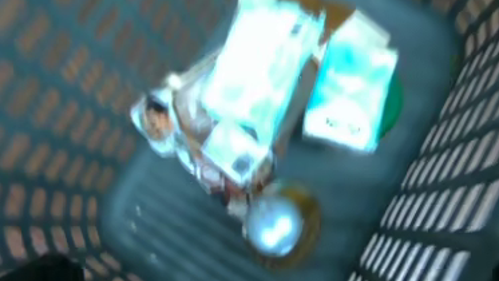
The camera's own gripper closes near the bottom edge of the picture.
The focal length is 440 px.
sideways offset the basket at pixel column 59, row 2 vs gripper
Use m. left 0.134 metres
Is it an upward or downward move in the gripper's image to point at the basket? up
